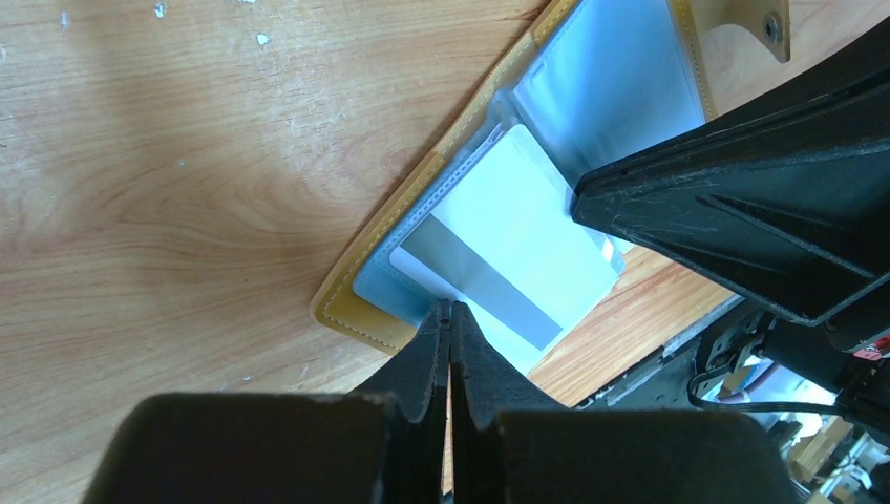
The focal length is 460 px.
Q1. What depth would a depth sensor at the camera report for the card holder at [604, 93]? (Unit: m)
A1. 0.149 meters.

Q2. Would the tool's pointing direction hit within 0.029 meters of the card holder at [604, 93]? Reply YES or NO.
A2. NO.

